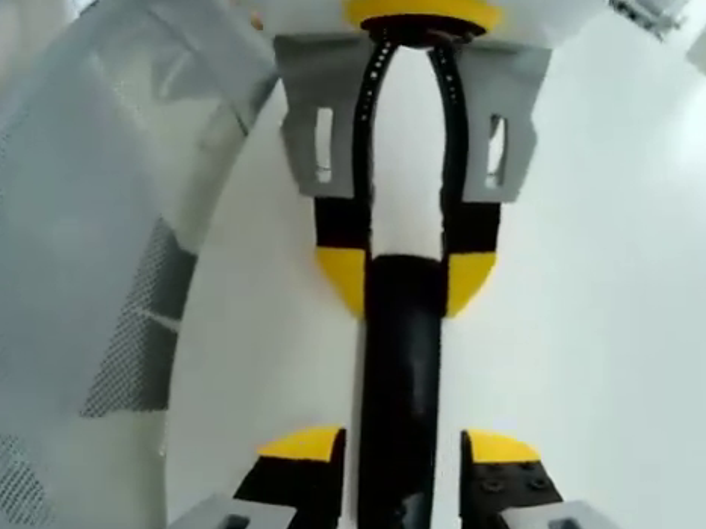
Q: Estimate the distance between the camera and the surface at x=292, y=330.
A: 167 millimeters.
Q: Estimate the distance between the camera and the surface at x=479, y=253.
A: 127 millimeters.
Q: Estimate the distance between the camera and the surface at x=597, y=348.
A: 148 millimeters.
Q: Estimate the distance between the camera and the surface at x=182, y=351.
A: 166 millimeters.
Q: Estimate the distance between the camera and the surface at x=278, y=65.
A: 94 millimeters.
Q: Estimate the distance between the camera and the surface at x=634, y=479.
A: 111 millimeters.
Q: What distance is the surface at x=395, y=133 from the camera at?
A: 211 millimeters.
